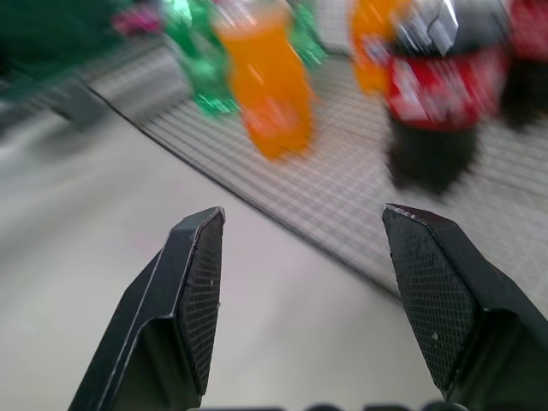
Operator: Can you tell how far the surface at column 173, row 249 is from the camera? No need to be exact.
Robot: It's roughly 7 cm from the lens.
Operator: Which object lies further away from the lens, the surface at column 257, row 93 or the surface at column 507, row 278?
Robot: I'd go with the surface at column 257, row 93.
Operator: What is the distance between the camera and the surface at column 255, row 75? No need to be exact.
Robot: Close to 26 cm.
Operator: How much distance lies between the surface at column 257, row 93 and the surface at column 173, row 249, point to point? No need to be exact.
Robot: Best guess: 22 cm.
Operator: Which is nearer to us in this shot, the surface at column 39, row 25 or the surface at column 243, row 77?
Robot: The surface at column 243, row 77 is in front.
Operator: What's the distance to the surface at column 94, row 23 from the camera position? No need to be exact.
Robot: Maybe 88 cm.
